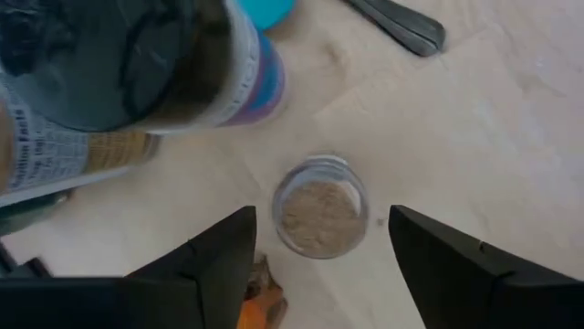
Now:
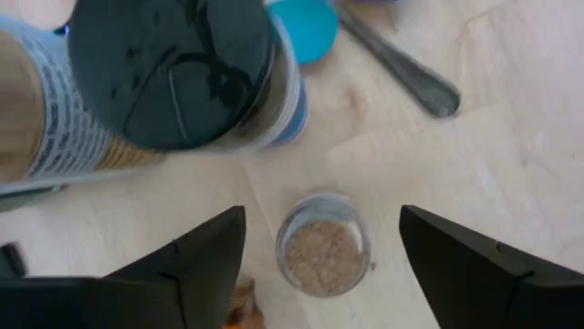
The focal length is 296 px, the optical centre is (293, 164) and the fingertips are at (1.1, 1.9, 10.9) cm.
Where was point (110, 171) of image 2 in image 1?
[103, 171]
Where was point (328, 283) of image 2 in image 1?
[330, 244]
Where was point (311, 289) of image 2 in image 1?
[313, 251]
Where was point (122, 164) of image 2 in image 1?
[114, 162]
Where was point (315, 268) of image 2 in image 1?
[313, 230]
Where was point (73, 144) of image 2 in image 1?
[51, 148]
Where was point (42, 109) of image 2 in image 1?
[5, 116]
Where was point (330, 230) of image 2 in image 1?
[322, 190]
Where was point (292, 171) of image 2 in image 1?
[283, 138]
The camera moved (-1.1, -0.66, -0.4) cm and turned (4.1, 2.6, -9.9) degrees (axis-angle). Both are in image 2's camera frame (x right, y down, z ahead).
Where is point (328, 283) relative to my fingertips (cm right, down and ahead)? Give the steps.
Same point in image 1: (330, 244)
Lens distortion: small
Without the rotation = (330, 244) rotated by (-4.1, -2.6, 9.9) degrees = (301, 271)
Disparity in x = 301 - 328 = -27 px
Pixels from centre = 301 - 293 = 8 px
Depth = (focal length × move right - pixels from centre × move ahead) / disparity = (296 × (-1.1) - 8 × (-0.4)) / (-27) = (-325.6 - (-3.2)) / (-27) = -322.4 / (-27) = 11.9 cm
Right of the camera = (x - centre x) × depth / focal length = (328 - 293) × 11.9 / 296 = 1.4 cm
Down from the camera = (y - centre y) × depth / focal length = (283 - 164) × 11.9 / 296 = 4.8 cm
Offset = (right, down, depth) - fingertips = (1.4, 4.8, 11.9) - (1.1, 1.9, 10.9) = (0.3, 2.9, 1.0) cm
Would the fingertips close on that exact spot? no
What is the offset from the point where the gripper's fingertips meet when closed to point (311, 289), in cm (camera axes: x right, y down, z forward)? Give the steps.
Same point in image 1: (313, 251)
Lens distortion: small
Without the rotation = (313, 251) rotated by (-4.1, -2.6, 9.9) degrees = (282, 275)
Disparity in x = 282 - 311 = -29 px
Pixels from centre = 282 - 293 = -11 px
Depth = (focal length × move right - pixels from centre × move ahead) / disparity = (296 × (-1.1) - (-11) × (-0.4)) / (-29) = (-325.6 - 4.4) / (-29) = -330 / (-29) = 11.4 cm
Right of the camera = (x - centre x) × depth / focal length = (311 - 293) × 11.4 / 296 = 0.7 cm
Down from the camera = (y - centre y) × depth / focal length = (289 - 164) × 11.4 / 296 = 4.8 cm
Offset = (right, down, depth) - fingertips = (0.7, 4.8, 11.4) - (1.1, 1.9, 10.9) = (-0.4, 2.9, 0.5) cm
Would the fingertips close on that exact spot? no
